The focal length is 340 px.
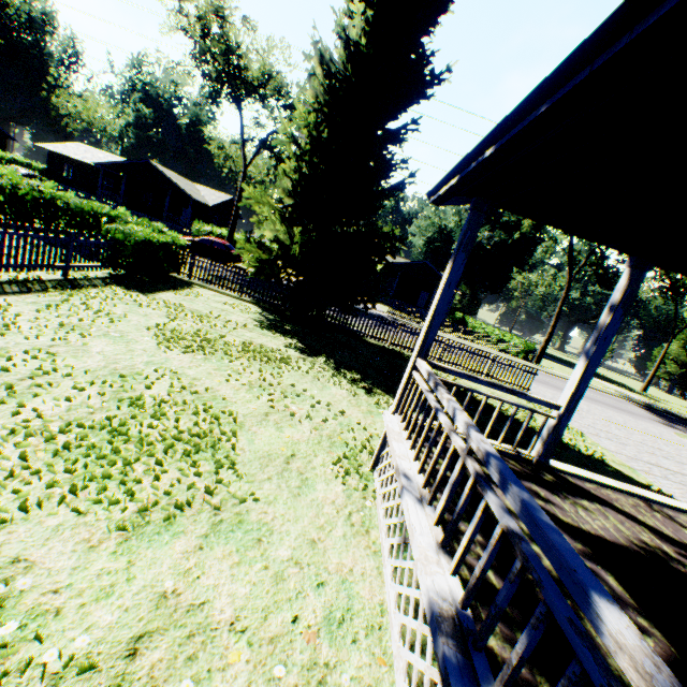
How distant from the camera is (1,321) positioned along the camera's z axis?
6.40 metres

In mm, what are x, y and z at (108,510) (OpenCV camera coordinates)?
(-2331, 1659, 3414)

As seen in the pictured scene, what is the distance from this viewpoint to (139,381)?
5980 mm

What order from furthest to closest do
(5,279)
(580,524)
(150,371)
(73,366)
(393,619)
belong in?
(5,279)
(150,371)
(73,366)
(580,524)
(393,619)

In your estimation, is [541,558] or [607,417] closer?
[541,558]

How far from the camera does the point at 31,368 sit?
5.29 meters

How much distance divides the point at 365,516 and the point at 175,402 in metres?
3.56

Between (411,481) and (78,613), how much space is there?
3008 millimetres

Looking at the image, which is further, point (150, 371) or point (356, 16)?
point (356, 16)

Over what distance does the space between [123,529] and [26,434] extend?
1862 mm

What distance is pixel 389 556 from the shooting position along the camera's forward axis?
3949mm

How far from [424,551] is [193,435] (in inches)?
141

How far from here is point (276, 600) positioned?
3.13m

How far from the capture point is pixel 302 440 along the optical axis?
5.90 metres

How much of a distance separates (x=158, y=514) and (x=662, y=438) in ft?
77.4

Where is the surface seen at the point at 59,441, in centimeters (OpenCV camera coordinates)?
(-337, 117, 408)

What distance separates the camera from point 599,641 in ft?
8.62

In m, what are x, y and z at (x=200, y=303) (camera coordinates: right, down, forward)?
(-5.31, -1.49, 12.73)

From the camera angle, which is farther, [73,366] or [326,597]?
[73,366]

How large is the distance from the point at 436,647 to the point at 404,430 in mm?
2833

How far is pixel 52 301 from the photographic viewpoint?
8.16 m

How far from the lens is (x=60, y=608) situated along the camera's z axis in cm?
254

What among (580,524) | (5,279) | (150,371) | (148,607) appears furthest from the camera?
(5,279)
